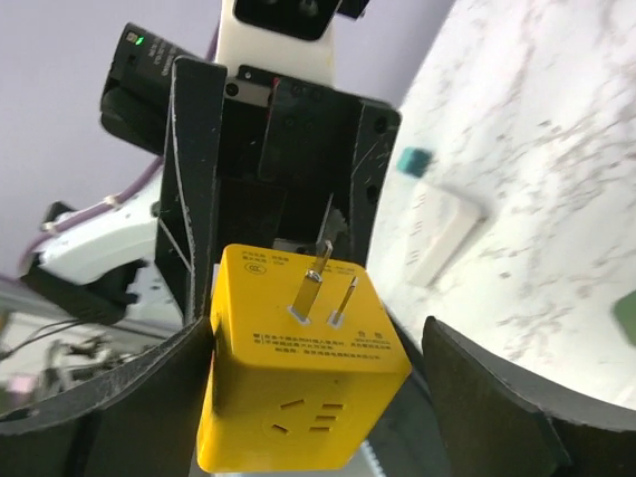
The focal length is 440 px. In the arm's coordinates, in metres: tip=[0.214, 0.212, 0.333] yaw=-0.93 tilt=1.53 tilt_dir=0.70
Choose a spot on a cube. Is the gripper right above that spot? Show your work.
Cube: at (297, 358)
Where the gripper would land: (317, 330)
Offset right in the image ≈ 0.007 m, after correcting for the viewing angle (in raw pixels, the point is left of the landing spot)
Offset up in the image ≈ -0.017 m
Image right, in the arm's axes = (cos(yaw), sin(yaw)) = (cos(-0.93), sin(-0.93)) = (0.598, -0.802)
Image up, in the arm's axes = (-sin(yaw), cos(yaw)) = (0.802, 0.598)
Move = offset right × image right + offset up × image up = 0.007 × (0.598, -0.802) + (-0.017) × (0.802, 0.598) = (-0.009, -0.016) m
Goal = tip + move = (0.214, 0.212) + (-0.009, -0.016) = (0.205, 0.196) m
Length of the move = √((-0.009)² + (-0.016)²) = 0.018 m
Lined up (within 0.02 m)? 0.018 < 0.02, so yes
